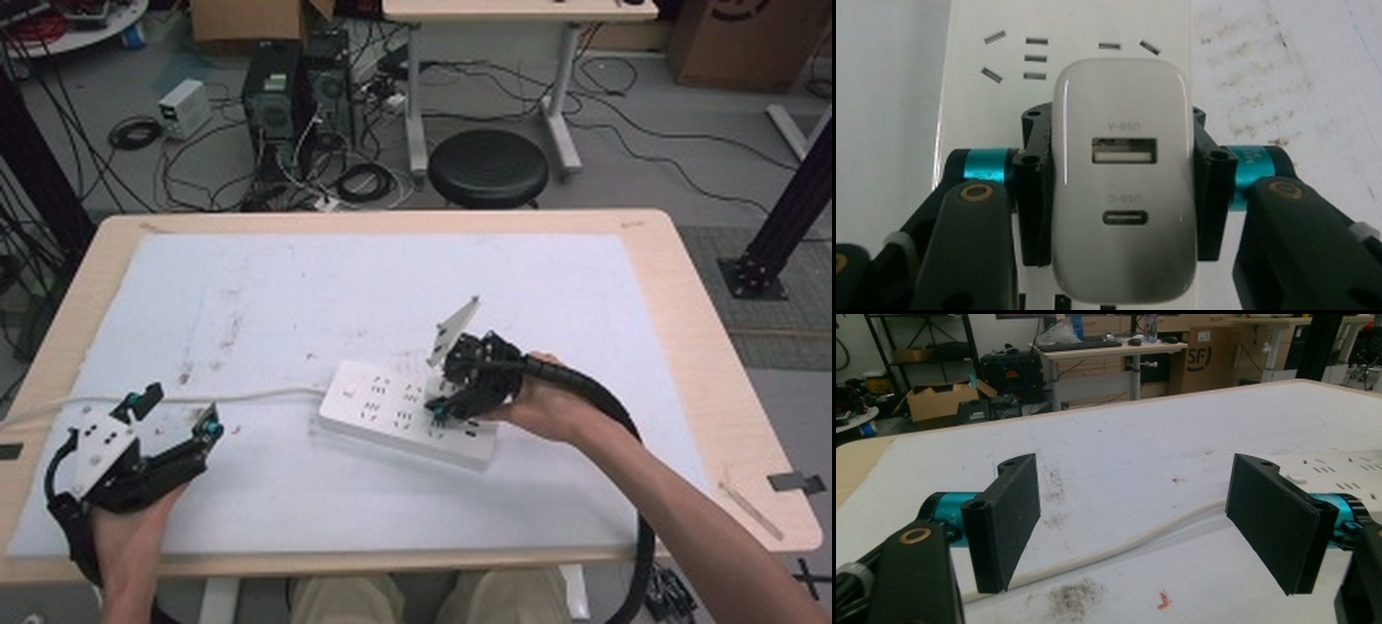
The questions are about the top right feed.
When the white charger at pixel (x=1121, y=180) and the power strip at pixel (x=1060, y=2) are compared by distance to the camera, the closer is the white charger.
The depth of the point at (x=997, y=229) is 64 millimeters.
From the look of it, the point at (x=1360, y=16) is 183 millimeters from the camera.
In this image, the depth of the point at (x=1166, y=171) is roughly 92 millimeters.
Relative to the camera, the point at (x=1172, y=26) sits at a depth of 133 millimeters.
Of the point at (x=1057, y=139) and the point at (x=1301, y=245), the lower depth value goes to the point at (x=1301, y=245).
The power strip at pixel (x=1060, y=2) lies at a distance from the point at (x=997, y=229) of about 93 millimeters.
The point at (x=1139, y=51) has a depth from the camera of 130 millimeters.
